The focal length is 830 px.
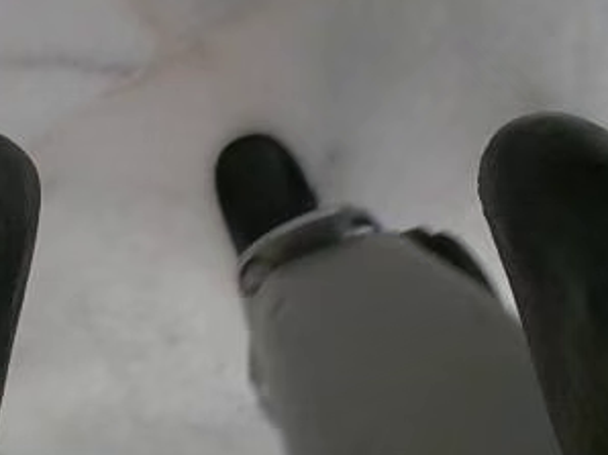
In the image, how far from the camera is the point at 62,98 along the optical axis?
0.621 m

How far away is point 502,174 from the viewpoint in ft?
0.324

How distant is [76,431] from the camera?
67.3 centimetres

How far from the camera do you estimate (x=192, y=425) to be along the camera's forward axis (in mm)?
679

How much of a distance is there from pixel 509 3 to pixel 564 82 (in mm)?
73

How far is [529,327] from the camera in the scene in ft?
0.335

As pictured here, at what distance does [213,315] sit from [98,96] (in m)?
0.193

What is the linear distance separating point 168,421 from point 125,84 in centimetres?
27.0

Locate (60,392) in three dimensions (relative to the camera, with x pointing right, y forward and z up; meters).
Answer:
(-0.196, 0.666, -0.132)

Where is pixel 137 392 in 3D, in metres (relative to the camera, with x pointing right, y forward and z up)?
(-0.134, 0.670, -0.131)

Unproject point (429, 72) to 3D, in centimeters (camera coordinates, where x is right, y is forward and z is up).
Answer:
(9.4, 63.5, 11.8)

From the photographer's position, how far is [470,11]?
629 millimetres

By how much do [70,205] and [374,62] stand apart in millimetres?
260

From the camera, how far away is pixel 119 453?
2.229 feet

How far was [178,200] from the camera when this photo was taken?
64.2cm

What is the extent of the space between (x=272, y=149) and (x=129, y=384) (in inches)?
8.66

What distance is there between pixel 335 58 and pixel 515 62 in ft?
0.444

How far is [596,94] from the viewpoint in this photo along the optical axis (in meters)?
0.647
